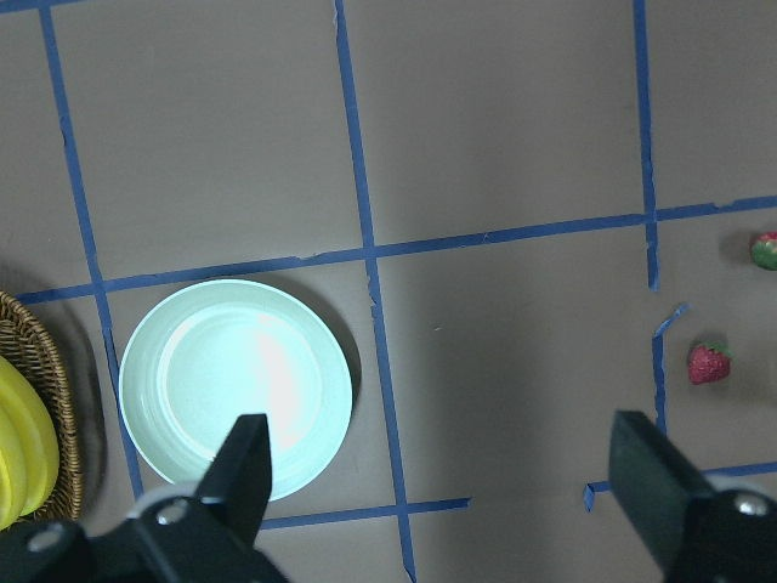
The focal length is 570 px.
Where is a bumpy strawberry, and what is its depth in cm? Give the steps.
Pixel: (710, 358)
Opposite edges: (710, 343), (710, 381)
Span in pixels = 381 - 343 = 38 px
Physical span ≈ 3.2 cm
Depth = focal length · physical span / span in pixels = 570 · 3.2 / 38 = 48.0 cm
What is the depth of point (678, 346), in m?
0.494
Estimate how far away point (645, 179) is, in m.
0.473
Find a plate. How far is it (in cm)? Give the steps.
Pixel: (227, 349)
Opposite edges: (122, 365), (351, 406)
Span in pixels = √((351 - 122)² + (406 - 365)²) = 233 px
Physical span ≈ 19.7 cm
Depth = focal length · physical span / span in pixels = 570 · 19.7 / 233 = 48.2 cm
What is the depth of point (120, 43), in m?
0.462
